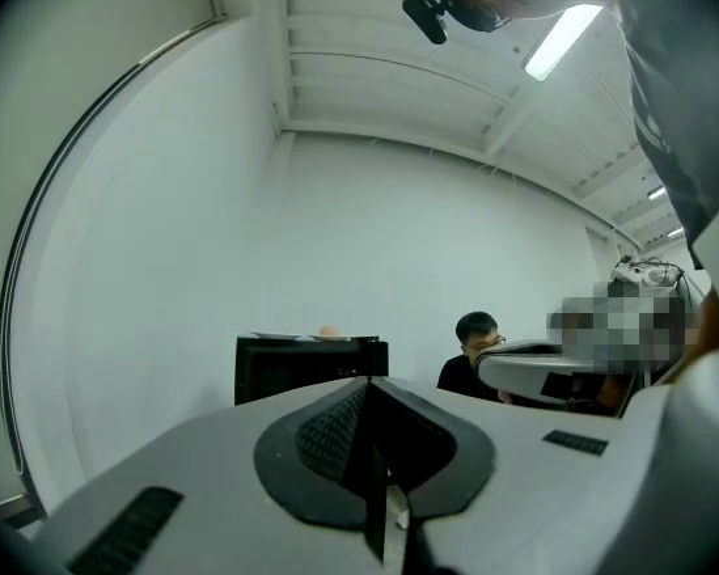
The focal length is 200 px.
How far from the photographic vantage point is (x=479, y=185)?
5.219ft

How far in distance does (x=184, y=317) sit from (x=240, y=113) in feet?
3.675

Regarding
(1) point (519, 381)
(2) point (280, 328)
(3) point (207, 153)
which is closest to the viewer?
(1) point (519, 381)

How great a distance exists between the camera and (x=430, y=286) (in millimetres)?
1365

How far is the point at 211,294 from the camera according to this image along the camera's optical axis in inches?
33.18

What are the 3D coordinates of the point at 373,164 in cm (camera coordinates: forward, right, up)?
(151.1, 11.6, 104.8)

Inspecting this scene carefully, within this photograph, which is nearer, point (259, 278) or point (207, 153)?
point (207, 153)

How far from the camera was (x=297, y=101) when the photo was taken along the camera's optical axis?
1.303 metres

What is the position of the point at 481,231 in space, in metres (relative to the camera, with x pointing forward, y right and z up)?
(1.496, 1.047, 0.483)

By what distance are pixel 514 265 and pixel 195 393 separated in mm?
2314

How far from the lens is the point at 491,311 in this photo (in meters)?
1.379

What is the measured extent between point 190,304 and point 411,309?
48.87 inches

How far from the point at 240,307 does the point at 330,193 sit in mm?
1032

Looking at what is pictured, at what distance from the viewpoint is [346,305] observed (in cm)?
128.7

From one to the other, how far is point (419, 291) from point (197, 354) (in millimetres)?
1325

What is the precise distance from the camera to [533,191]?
1685 millimetres

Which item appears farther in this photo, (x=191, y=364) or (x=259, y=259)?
(x=259, y=259)

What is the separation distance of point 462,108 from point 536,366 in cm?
212.7

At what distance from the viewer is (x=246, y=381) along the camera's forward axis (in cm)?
40.4

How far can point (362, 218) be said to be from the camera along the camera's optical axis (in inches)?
55.42

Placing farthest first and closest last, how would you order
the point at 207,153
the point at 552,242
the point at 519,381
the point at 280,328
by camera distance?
the point at 552,242, the point at 280,328, the point at 207,153, the point at 519,381

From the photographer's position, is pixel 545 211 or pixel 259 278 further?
pixel 545 211

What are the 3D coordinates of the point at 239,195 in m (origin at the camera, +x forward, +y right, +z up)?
(1.008, -0.716, 0.535)
